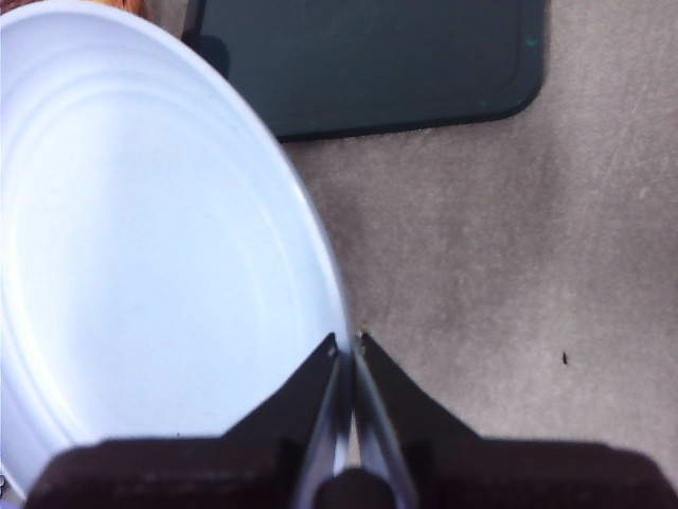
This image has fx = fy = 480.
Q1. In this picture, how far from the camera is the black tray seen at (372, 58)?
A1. 0.307 m

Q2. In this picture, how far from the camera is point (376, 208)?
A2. 0.292 m

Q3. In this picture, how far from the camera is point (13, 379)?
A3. 0.208 m

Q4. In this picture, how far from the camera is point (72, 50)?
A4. 0.155 m

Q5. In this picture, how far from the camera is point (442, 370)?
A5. 0.257 m

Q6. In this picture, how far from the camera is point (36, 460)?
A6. 0.203 m

